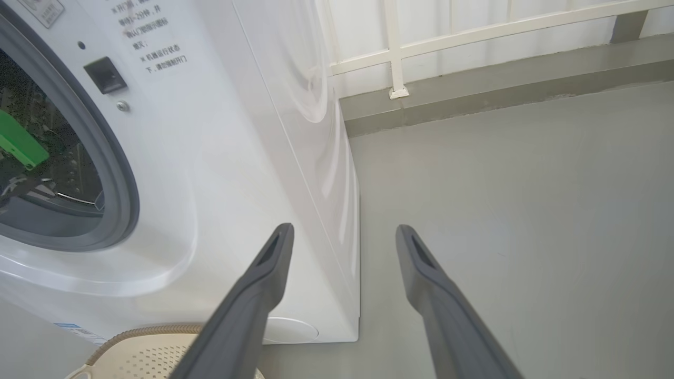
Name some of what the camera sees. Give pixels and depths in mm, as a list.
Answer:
- grey door seal (125,210): 256 mm

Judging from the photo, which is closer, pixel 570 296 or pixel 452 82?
pixel 570 296

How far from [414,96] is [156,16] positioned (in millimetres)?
890

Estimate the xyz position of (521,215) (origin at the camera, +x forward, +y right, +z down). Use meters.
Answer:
(0.522, 0.378, 0.053)

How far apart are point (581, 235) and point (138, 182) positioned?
0.67 metres

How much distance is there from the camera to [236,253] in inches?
10.19

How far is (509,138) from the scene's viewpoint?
2.430ft

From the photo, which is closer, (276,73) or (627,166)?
(276,73)

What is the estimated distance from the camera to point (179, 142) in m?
0.18

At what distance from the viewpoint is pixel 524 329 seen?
0.36m

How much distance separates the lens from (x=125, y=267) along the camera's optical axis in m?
0.32

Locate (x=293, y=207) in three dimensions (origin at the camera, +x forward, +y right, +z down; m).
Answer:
(0.221, -0.038, 0.015)

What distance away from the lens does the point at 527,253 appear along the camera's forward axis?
453mm

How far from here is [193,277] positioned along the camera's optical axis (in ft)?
0.96

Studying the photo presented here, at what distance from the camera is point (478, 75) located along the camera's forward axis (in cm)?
92.3

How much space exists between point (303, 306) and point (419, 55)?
0.87 metres

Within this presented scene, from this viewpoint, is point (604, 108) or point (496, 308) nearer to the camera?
point (496, 308)

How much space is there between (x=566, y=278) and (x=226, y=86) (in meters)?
0.54
